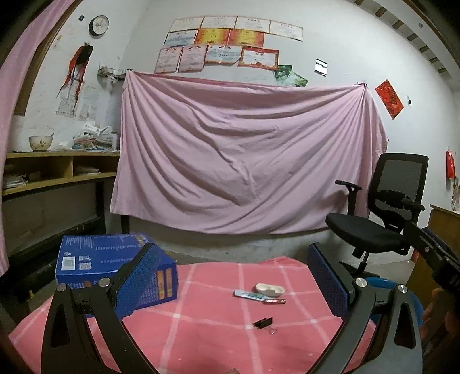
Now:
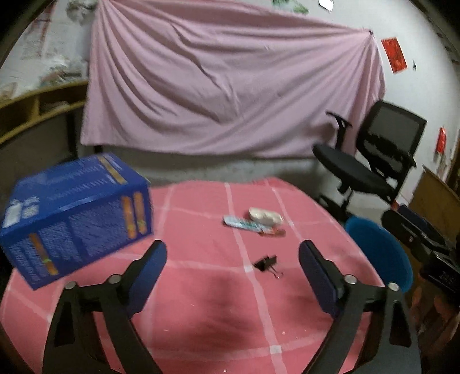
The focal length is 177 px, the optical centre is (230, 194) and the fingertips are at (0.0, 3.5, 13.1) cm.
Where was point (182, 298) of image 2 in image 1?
[193, 341]
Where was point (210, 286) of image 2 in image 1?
[216, 335]
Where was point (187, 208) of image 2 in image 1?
[206, 282]
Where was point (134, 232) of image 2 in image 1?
[163, 296]
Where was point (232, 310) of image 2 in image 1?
[230, 352]
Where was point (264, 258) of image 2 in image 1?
[262, 319]
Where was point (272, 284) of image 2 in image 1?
[266, 338]
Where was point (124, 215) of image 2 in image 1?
[157, 283]
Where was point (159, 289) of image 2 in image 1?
[177, 334]
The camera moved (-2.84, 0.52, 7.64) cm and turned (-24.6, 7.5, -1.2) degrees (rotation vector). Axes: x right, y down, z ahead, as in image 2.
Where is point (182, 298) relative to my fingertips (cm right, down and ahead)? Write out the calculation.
Same point in image 1: (193, 341)
Lens distortion: too large to triangulate
Estimated depth ≈ 13.8 cm
Right of the camera ≈ -4.4 cm
Down from the camera ≈ 9.5 cm
Offset = (right, down, depth) − fingertips = (-4.4, 9.5, 13.8) − (0.0, 3.5, 13.1) = (-4.4, 6.0, 0.7) cm
Between the fingers? no
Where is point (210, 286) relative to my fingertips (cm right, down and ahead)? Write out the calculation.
Same point in image 1: (216, 335)
Lens distortion: too large to triangulate
Estimated depth ≈ 15.6 cm
Right of the camera ≈ -2.0 cm
Down from the camera ≈ 9.0 cm
Offset = (right, down, depth) − fingertips = (-2.0, 9.0, 15.6) − (0.0, 3.5, 13.1) = (-2.0, 5.5, 2.5) cm
Between the fingers? no
